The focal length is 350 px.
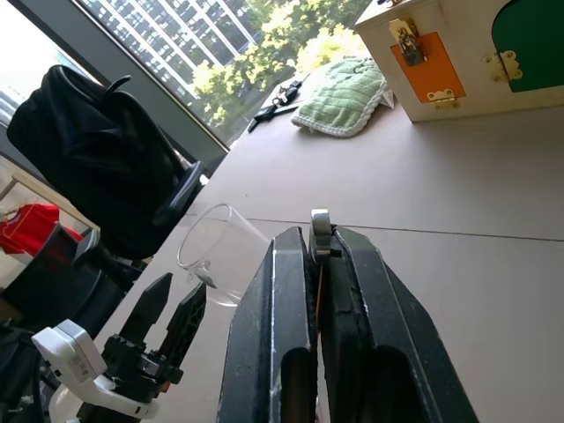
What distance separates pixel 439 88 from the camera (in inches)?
13.20

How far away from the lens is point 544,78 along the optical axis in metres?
0.27

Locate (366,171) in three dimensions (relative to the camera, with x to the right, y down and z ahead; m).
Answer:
(0.102, -0.050, 0.405)

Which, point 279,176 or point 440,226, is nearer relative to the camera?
point 440,226

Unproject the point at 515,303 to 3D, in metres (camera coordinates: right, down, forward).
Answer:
(0.151, 0.056, 0.222)

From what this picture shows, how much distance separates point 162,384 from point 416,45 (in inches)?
14.08

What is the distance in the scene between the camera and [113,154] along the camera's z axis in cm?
84.4

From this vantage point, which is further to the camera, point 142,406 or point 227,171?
point 227,171

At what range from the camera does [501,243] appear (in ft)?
0.82

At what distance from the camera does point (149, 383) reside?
272 millimetres

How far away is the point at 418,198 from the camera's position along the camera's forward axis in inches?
12.88

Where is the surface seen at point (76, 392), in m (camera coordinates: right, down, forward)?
(-0.136, 0.120, 0.238)

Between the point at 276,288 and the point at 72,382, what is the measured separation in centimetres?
23.2

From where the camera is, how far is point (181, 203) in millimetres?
868

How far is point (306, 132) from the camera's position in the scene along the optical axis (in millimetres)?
570

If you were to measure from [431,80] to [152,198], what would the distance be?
72.0cm

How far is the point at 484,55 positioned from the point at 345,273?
0.970 ft

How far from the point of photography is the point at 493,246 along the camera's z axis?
10.00 inches

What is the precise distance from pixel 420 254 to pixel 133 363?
24.3 cm

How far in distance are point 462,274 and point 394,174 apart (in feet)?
0.46

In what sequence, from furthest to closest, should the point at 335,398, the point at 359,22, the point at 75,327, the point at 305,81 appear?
1. the point at 305,81
2. the point at 359,22
3. the point at 75,327
4. the point at 335,398

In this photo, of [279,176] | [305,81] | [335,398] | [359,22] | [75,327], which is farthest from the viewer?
[305,81]

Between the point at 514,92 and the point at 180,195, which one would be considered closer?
the point at 514,92
